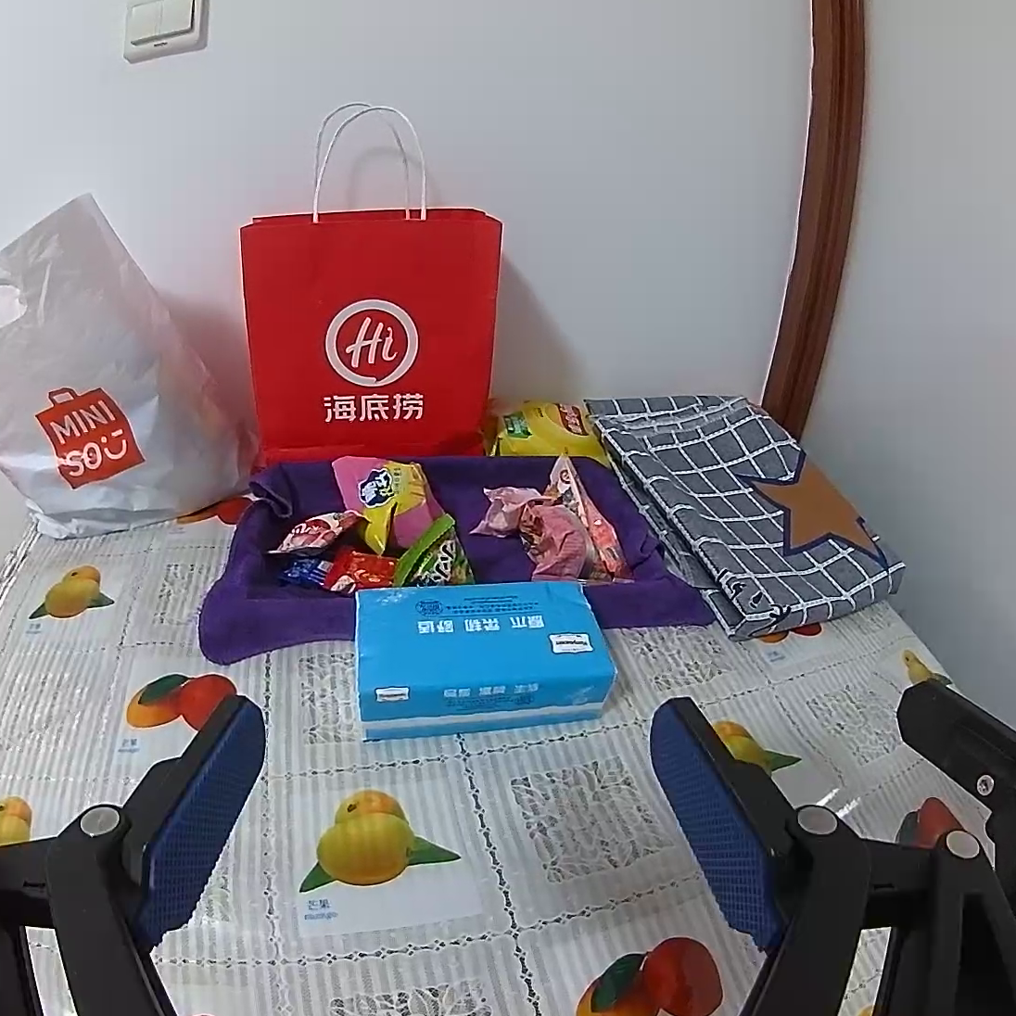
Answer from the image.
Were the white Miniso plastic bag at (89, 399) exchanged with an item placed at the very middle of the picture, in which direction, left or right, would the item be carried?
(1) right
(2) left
(2)
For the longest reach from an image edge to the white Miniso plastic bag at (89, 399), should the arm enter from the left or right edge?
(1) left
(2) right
(2)
